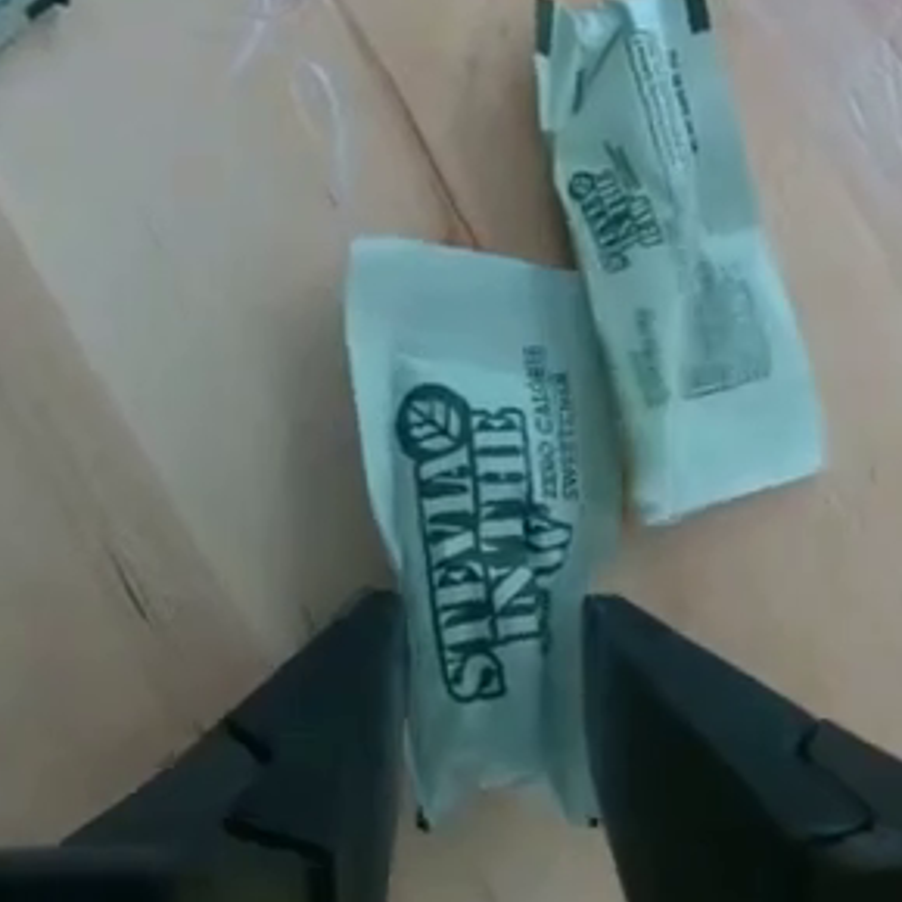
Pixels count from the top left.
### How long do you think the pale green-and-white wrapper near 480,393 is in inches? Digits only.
2.2

